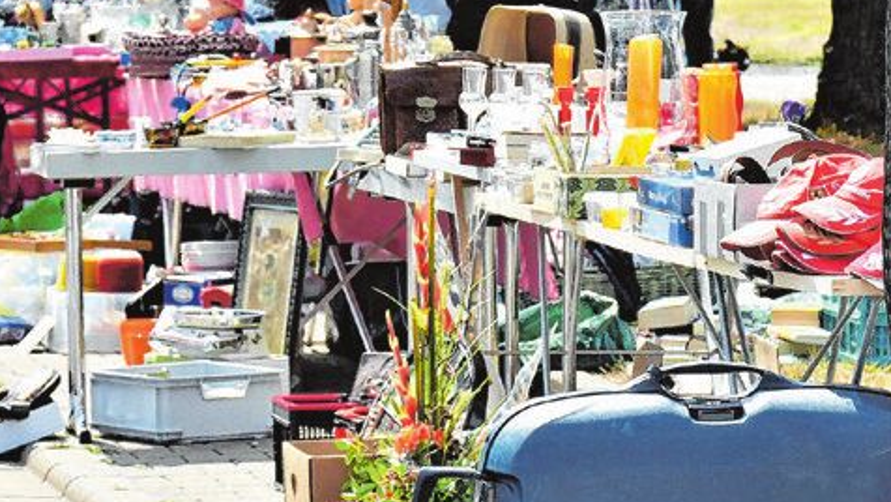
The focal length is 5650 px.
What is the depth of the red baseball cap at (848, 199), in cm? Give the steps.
Opposite edges: (802, 216), (883, 159)
Real span ≈ 20.1 cm
Apparent span = √((883 − 802)² + (216 − 159)²) = 99 px
Depth = focal length × real span ÷ apparent span = 5650 × 20.1 ÷ 99 = 1147.1 cm
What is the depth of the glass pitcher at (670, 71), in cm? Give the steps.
Opposite edges: (657, 9), (664, 131)
Real span ≈ 31.7 cm
Apparent span = √((664 − 657)² + (131 − 9)²) = 122 px
Depth = focal length × real span ÷ apparent span = 5650 × 31.7 ÷ 122 = 1468.1 cm
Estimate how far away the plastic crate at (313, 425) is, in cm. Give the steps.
Opposite edges: (282, 394), (282, 483)
Real span ≈ 24.1 cm
Apparent span = 483 − 394 = 89 px
Depth = focal length × real span ÷ apparent span = 5650 × 24.1 ÷ 89 = 1529.9 cm
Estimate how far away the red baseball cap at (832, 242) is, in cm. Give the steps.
Opposite edges: (776, 223), (879, 239)
Real span ≈ 21.1 cm
Apparent span = √((879 − 776)² + (239 − 223)²) = 104 px
Depth = focal length × real span ÷ apparent span = 5650 × 21.1 ÷ 104 = 1146.3 cm
